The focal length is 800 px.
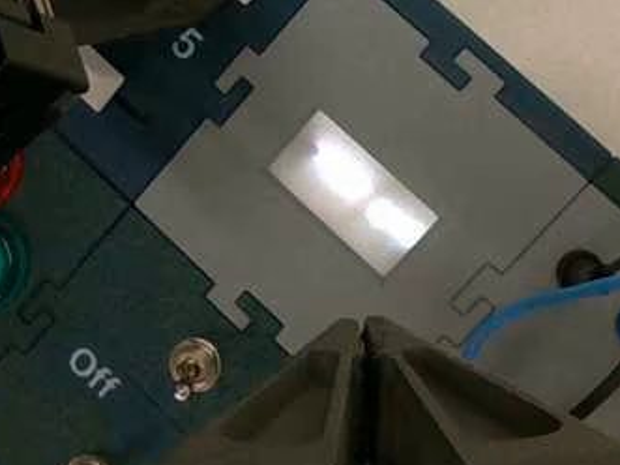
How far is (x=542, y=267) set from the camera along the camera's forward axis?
233 mm

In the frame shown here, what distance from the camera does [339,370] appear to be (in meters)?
0.112

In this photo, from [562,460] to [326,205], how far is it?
6.53 inches

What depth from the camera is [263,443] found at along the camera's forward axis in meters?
0.089

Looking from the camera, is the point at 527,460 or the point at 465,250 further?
the point at 465,250

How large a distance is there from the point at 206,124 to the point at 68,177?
0.049 m

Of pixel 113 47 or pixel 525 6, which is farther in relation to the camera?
pixel 525 6

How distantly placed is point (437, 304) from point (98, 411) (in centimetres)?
11.5

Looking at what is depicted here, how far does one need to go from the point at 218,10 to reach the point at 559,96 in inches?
5.66

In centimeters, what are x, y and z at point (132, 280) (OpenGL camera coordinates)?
(-5.7, -1.5, -25.6)

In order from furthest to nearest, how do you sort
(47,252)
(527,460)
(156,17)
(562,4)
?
1. (562,4)
2. (47,252)
3. (156,17)
4. (527,460)

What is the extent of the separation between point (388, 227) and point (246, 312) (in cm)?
5.2

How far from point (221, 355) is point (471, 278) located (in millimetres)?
81

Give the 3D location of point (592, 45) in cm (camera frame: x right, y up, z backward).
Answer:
(11.1, 7.3, -30.9)

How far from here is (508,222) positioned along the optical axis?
235 mm

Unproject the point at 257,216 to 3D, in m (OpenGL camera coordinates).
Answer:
(-0.016, 0.005, -0.248)

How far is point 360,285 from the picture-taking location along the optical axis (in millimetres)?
243

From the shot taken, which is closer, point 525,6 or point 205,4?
point 205,4

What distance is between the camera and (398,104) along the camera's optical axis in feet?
0.784

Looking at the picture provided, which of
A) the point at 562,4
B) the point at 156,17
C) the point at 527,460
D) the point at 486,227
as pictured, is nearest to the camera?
the point at 527,460

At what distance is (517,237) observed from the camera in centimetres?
23.4

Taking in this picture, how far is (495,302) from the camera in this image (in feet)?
0.774

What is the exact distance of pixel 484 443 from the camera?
8.8 centimetres
